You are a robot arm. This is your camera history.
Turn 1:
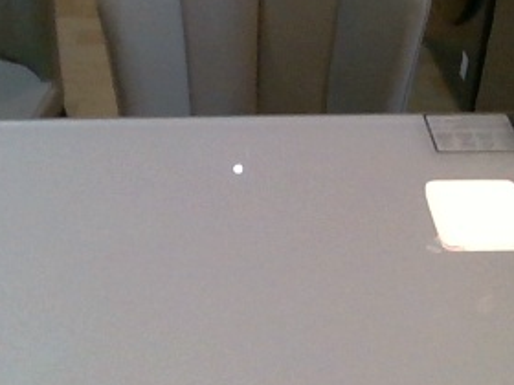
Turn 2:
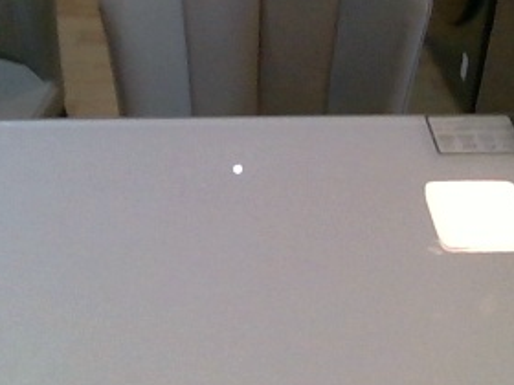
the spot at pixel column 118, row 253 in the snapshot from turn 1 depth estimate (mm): 661
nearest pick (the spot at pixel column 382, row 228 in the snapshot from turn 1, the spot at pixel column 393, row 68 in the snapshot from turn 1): spot at pixel column 382, row 228 in the snapshot from turn 1
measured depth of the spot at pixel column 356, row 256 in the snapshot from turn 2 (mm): 658
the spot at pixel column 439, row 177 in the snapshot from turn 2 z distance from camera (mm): 759
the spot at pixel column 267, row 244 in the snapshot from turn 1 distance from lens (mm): 670
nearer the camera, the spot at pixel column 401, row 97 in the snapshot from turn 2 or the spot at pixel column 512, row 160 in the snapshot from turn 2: spot at pixel column 512, row 160 in the snapshot from turn 2
